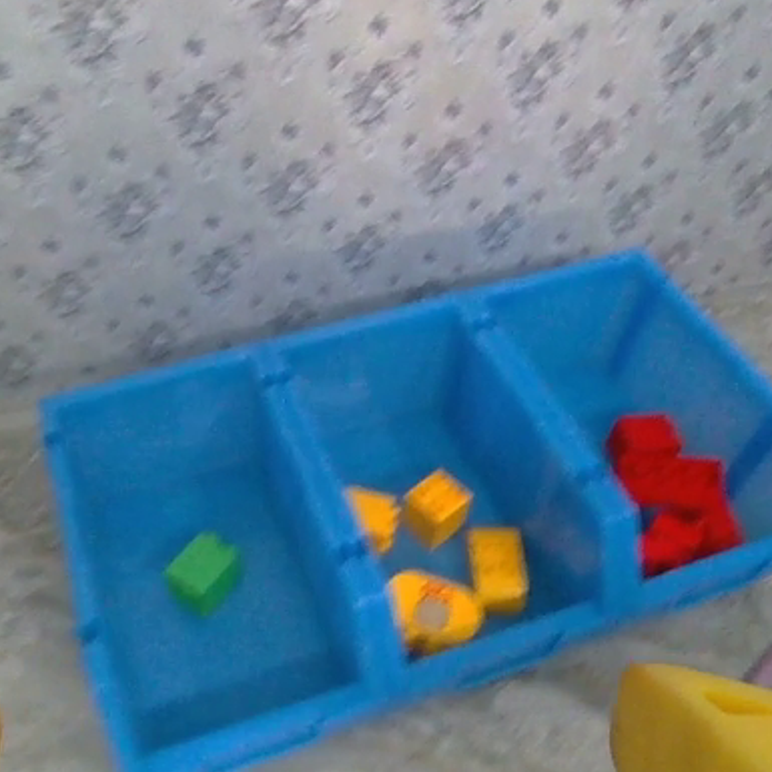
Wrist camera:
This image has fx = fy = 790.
With respect to the gripper tips, the lateral displacement of the single green brick near (203, 572) is six centimetres left.
Counting only the direction the gripper points, the single green brick near (203, 572) is ahead of the jaw tips by thirty-five centimetres.
